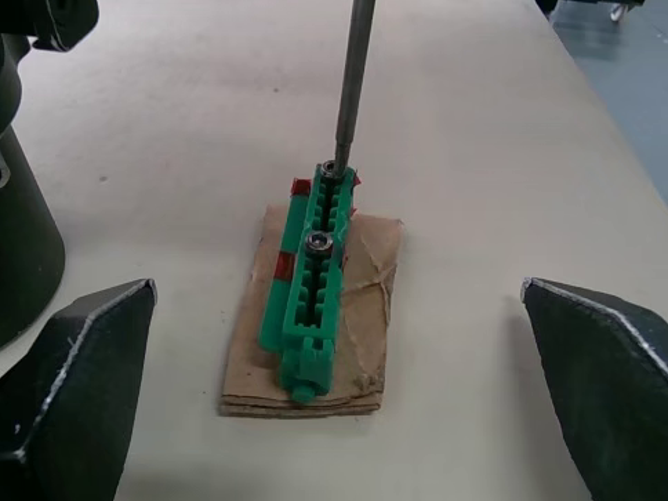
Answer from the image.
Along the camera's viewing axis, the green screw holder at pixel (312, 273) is 94 mm out.
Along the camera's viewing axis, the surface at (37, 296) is 102 mm out.
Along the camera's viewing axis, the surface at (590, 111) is 162 mm out.
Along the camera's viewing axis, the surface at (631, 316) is 78 mm out.
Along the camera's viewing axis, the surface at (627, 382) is 73 mm out.
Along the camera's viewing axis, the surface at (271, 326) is 92 mm out.
